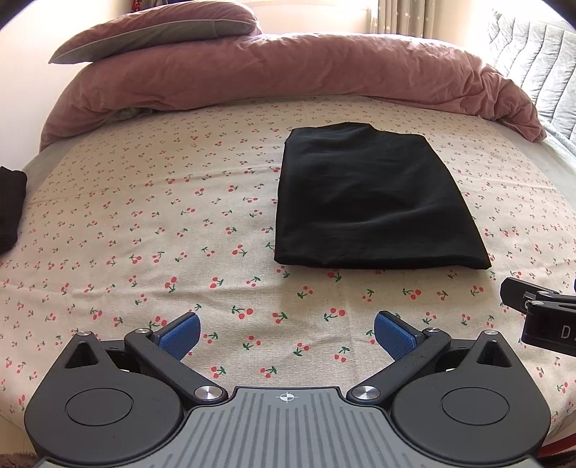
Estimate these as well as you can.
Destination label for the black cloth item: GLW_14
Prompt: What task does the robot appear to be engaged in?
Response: The robot appears to be folding or handling a piece of dark fabric on a bed.

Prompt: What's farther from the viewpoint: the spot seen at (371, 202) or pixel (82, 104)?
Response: pixel (82, 104)

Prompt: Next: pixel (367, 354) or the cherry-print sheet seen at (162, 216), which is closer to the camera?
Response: pixel (367, 354)

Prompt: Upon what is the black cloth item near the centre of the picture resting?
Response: On the printed bed covering

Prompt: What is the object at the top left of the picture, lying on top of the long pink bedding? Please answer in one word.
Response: Pillow

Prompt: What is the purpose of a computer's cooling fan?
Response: A cooling fan moves air through the computer to carry heat away from its components.

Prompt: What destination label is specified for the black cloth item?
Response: The specified destination label is GLW_14.

